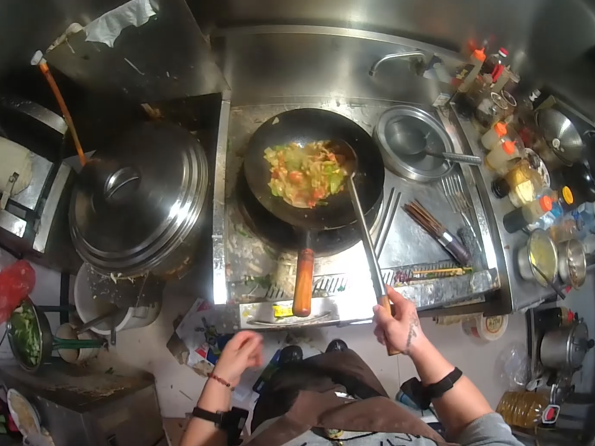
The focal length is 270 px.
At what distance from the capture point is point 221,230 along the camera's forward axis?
69.1 cm

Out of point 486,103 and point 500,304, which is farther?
point 486,103

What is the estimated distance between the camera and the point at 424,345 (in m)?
0.371

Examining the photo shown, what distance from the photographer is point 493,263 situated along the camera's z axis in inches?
27.43

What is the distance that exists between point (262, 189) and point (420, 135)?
631mm

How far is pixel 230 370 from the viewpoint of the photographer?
1.371ft

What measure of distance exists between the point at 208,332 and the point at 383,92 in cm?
144.5

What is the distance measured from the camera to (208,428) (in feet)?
1.111

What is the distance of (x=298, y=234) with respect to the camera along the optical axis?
0.587 metres

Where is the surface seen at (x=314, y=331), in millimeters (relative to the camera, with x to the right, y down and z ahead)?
(91, 577, 1330)

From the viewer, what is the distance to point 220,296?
0.634 m

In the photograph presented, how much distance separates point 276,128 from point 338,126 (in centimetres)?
17.6

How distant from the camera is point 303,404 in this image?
0.291 meters

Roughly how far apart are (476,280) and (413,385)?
470 millimetres

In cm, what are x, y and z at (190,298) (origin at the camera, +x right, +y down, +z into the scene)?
(-58.5, 41.0, 133.2)

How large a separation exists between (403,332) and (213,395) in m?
0.347

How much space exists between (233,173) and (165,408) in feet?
4.697

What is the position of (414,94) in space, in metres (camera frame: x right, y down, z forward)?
(0.497, -0.551, 0.964)

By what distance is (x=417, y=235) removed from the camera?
2.482 feet
